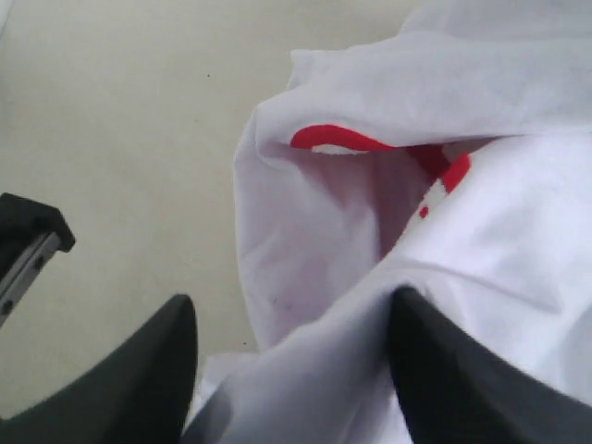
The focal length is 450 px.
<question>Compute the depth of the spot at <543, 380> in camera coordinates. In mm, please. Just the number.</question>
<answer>75</answer>
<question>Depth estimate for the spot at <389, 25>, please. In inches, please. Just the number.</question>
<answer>11.6</answer>
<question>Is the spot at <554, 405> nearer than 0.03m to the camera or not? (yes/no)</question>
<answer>no</answer>
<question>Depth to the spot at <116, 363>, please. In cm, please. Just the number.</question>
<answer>8.6</answer>
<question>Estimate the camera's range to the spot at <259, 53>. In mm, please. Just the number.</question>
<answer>359</answer>
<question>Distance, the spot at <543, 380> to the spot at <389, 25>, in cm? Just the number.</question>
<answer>26.3</answer>
